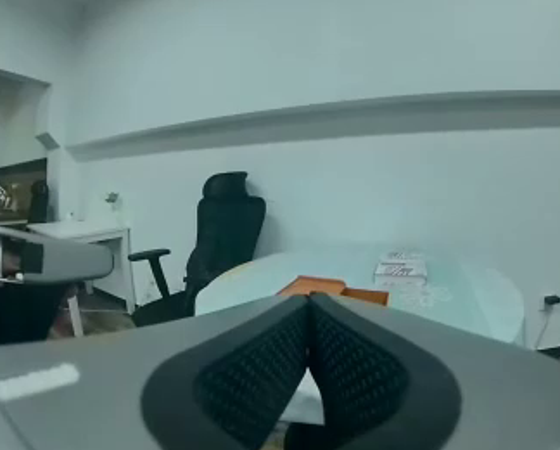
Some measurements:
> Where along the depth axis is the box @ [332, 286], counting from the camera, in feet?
2.2 ft.
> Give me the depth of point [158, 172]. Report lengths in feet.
6.2 ft.
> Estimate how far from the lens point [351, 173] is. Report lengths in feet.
4.3 ft.
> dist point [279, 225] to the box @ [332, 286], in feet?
2.9 ft.
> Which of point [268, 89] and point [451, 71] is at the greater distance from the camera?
Point [268, 89].
